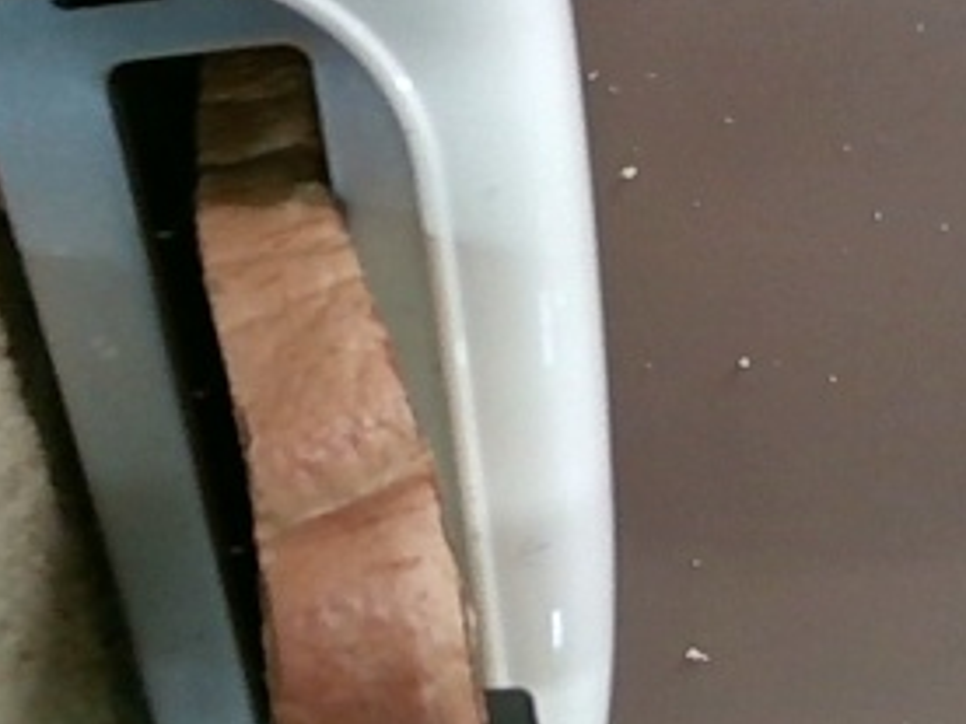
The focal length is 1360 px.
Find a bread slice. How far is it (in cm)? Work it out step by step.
Pixel: (341, 585)
Endpoints: (262, 623), (463, 593)
Size in pixels = sqrt((463 - 262)^2 + (623 - 593)^2) = 203 px
True size ≈ 1.9 cm
Depth = focal length * true size / size in pixels = 1360 * 1.9 / 203 = 12.7 cm
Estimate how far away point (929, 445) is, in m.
0.379
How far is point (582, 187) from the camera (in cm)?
18.2
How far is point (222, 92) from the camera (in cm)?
17.4
